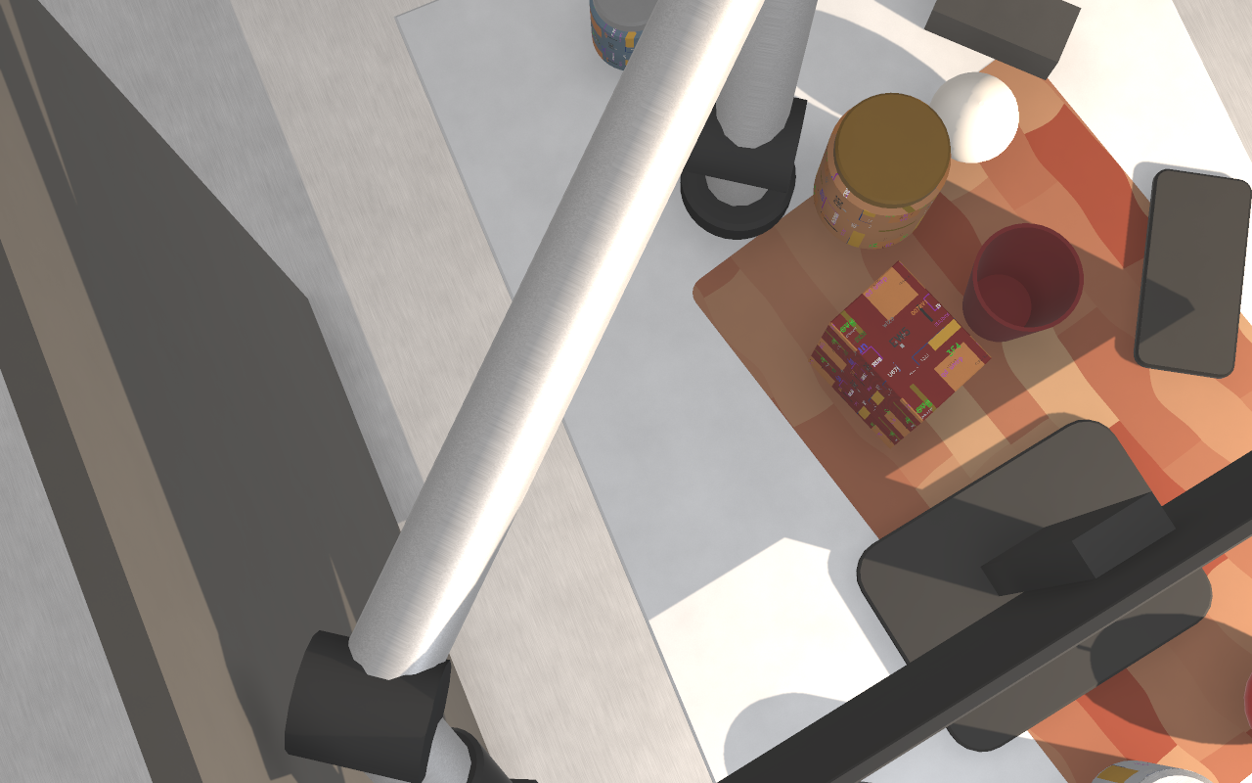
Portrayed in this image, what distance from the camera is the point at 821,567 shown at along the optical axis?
128.0 centimetres

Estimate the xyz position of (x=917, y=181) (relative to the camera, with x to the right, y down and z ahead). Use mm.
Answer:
(200, -143, 1196)

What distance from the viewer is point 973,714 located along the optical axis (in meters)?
1.253

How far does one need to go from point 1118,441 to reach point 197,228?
734 millimetres

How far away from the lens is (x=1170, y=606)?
1.264 meters

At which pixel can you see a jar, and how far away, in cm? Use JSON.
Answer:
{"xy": [881, 170], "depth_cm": 119.7}

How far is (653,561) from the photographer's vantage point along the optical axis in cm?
128.1

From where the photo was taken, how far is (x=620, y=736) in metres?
1.966

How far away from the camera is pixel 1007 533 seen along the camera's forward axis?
1.273m

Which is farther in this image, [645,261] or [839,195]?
[645,261]

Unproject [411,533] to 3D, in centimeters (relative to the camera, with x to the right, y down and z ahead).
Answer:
(-10.9, 7.2, 89.0)

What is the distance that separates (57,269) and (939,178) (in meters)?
0.600

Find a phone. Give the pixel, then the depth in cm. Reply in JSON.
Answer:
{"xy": [1192, 274], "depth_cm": 130.3}

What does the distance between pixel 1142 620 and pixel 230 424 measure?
66.1cm

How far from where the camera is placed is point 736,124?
115.1 cm

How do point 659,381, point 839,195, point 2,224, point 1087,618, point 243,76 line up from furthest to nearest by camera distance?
1. point 243,76
2. point 659,381
3. point 839,195
4. point 1087,618
5. point 2,224

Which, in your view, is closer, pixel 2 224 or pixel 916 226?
pixel 2 224

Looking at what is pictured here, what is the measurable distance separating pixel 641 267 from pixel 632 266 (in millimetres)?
417

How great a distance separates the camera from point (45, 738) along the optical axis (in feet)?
6.461
